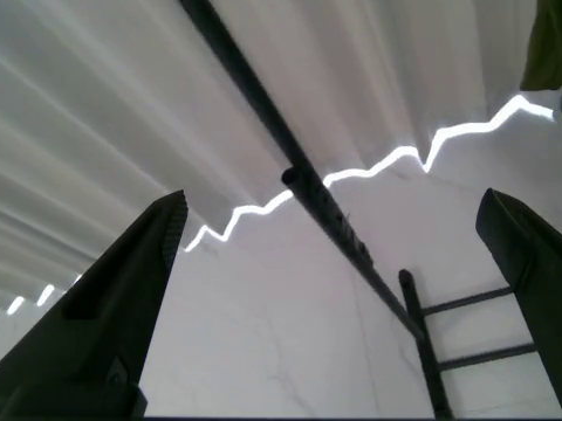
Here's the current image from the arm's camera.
checking depth order, pixel (192,280) or pixel (426,201) nearer the camera?
pixel (426,201)
checking depth order, pixel (159,340) or pixel (317,347) nearer the camera?
pixel (317,347)
checking depth order, pixel (208,301) or pixel (377,69) nearer the camera?
pixel (377,69)
